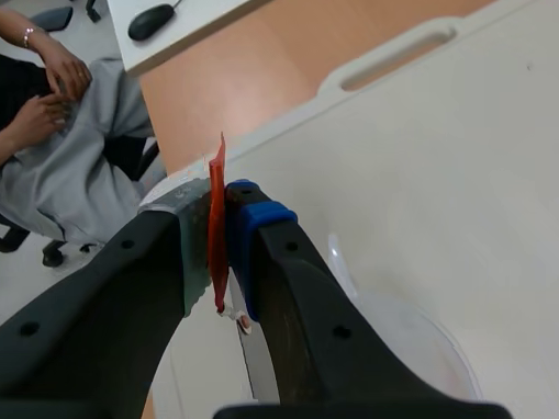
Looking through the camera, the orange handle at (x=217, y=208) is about 11.8cm away.
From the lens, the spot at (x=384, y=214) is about 29.8cm away.
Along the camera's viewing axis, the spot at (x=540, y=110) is 29.5cm out.
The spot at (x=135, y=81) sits 106.4cm from the camera.
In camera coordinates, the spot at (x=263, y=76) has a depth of 70.6cm.
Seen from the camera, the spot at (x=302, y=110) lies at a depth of 35.6cm.
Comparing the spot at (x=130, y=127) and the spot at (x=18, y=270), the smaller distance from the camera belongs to the spot at (x=130, y=127).
